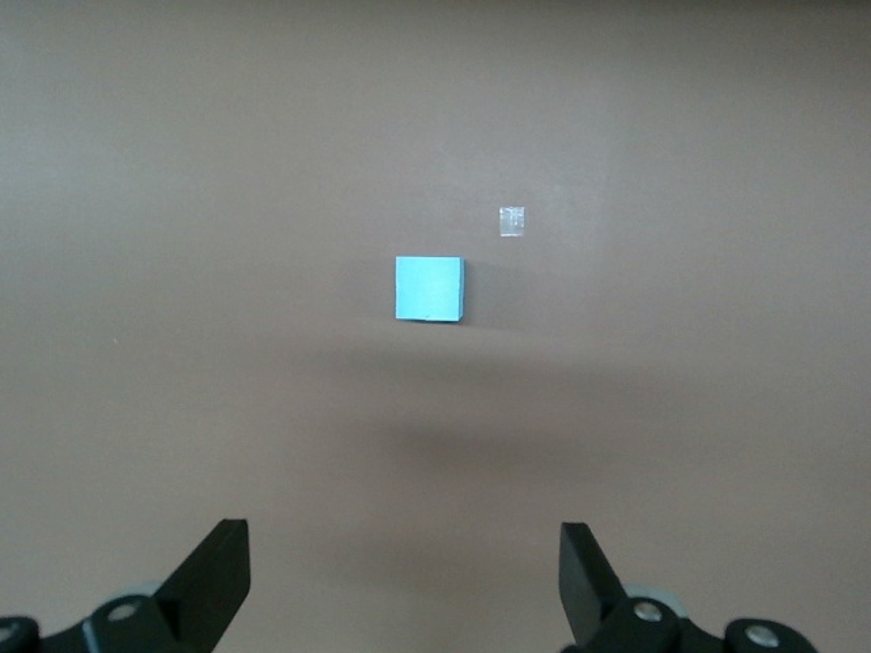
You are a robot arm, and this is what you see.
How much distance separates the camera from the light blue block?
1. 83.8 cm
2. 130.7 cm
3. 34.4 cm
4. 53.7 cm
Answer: 4
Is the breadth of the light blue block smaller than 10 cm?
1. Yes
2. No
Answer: 1
